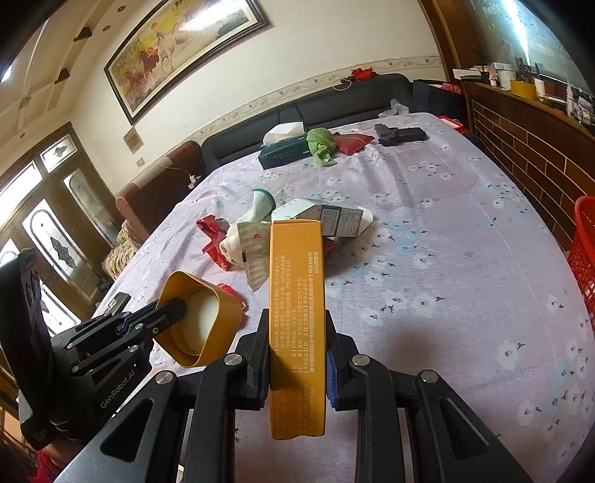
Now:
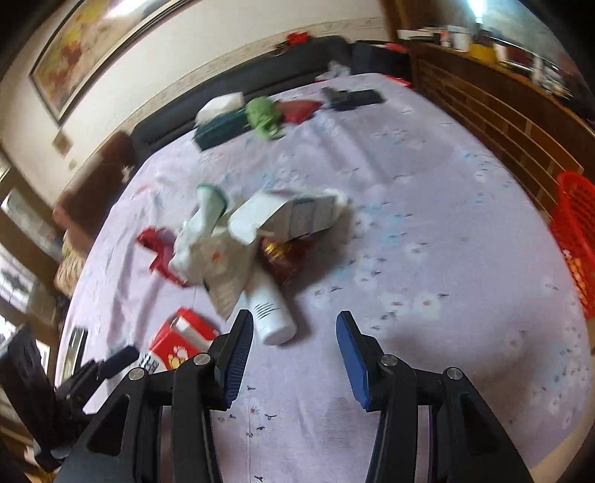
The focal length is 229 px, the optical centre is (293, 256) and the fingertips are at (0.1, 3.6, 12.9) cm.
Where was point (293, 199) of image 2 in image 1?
[323, 204]
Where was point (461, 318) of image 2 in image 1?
[454, 320]
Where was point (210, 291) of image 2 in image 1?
[246, 264]
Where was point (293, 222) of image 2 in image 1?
[320, 222]
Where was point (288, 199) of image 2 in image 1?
[319, 203]
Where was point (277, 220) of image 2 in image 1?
[307, 216]
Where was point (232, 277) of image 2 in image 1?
[265, 255]
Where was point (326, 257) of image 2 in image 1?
[346, 258]
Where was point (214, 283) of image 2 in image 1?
[251, 257]
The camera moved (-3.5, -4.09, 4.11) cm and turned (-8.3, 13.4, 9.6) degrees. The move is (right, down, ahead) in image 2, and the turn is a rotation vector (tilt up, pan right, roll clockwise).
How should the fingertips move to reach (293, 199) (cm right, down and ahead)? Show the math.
In image 1: (323, 204)
Lens distortion: small
With the camera's turn undone = (323, 204) rotated by (8.3, -13.4, -9.6) degrees = (257, 168)
Shift in x = 257 - 293 = -36 px
Pixels from centre = 257 - 293 = -36 px
Depth = (focal length * move right - pixels from centre * move ahead) / shift = (229 * (-3.5) - (-36) * 4.11) / (-36) = (-801.5 - (-147.96)) / (-36) = -653.54 / (-36) = 18.2 cm
Right of the camera ≈ 0.0 cm
Down from the camera ≈ -4.7 cm
Offset = (right, down, depth) - fingertips = (0.0, -4.7, 18.2) - (0.1, 3.6, 12.9) = (-0.1, -8.3, 5.3) cm
Between the fingers? no
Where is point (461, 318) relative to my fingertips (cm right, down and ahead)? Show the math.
In image 1: (454, 320)
Lens distortion: too large to triangulate
Estimated depth ≈ 14.4 cm
Right of the camera ≈ 13.7 cm
Down from the camera ≈ 5.0 cm
Offset = (right, down, depth) - fingertips = (13.7, 5.0, 14.4) - (0.1, 3.6, 12.9) = (13.6, 1.4, 1.5) cm
Between the fingers? no
